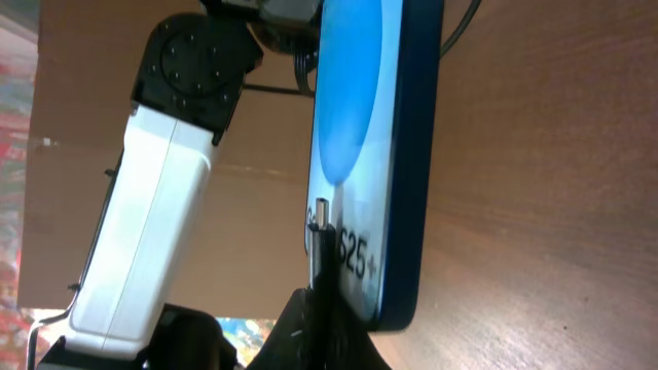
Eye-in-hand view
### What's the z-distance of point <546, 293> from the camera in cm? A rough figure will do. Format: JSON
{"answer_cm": 31}

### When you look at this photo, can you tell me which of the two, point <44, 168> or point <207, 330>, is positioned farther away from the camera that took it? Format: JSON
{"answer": "point <44, 168>"}

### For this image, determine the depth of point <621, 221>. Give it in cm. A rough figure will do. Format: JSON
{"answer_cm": 25}

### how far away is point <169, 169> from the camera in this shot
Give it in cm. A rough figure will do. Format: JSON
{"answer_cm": 23}

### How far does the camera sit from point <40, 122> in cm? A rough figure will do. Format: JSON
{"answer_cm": 70}

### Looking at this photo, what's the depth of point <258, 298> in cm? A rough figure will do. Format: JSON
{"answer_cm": 86}

